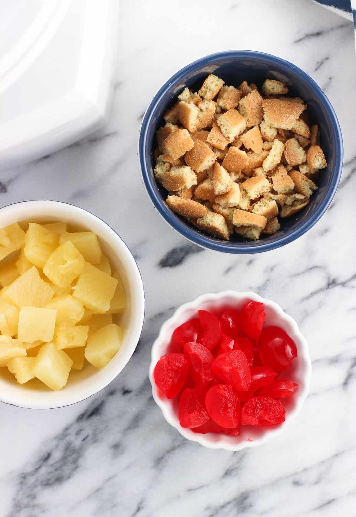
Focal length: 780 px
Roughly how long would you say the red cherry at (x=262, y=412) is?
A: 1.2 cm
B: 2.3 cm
B
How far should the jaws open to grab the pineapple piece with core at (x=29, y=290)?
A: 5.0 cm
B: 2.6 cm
B
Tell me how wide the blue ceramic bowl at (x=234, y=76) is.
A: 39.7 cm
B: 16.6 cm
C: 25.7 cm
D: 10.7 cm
D
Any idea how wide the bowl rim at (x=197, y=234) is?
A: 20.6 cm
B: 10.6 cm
B
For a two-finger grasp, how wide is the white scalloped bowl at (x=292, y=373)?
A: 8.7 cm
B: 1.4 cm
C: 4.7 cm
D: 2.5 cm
A
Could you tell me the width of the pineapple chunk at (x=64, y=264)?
2.1 cm
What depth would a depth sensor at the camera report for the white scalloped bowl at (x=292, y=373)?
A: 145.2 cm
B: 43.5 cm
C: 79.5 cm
B
